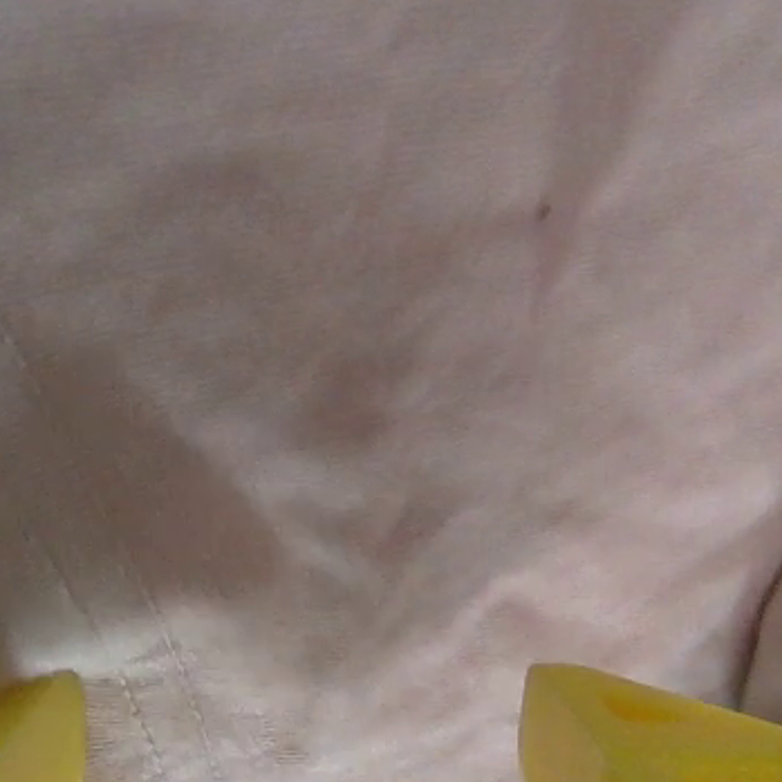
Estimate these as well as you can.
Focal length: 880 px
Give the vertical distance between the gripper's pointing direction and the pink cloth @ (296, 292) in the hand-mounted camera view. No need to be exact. 2 inches up.
